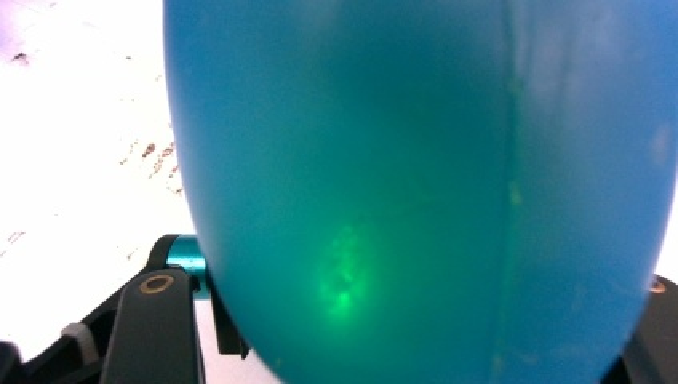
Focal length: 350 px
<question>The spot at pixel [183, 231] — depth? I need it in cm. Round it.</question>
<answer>about 19 cm</answer>
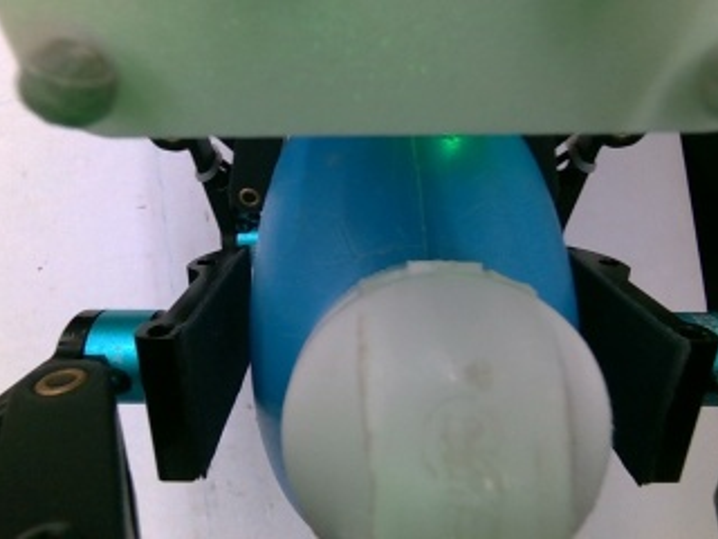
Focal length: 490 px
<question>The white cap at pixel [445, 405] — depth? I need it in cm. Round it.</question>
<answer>about 5 cm</answer>
